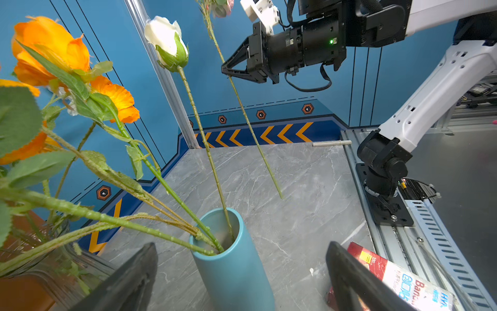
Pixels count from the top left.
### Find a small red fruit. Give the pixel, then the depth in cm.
Small red fruit not visible

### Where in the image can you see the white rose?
(x=166, y=40)

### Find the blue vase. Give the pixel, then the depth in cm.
(x=231, y=263), 20.1 centimeters

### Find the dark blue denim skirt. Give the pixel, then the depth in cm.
Dark blue denim skirt not found

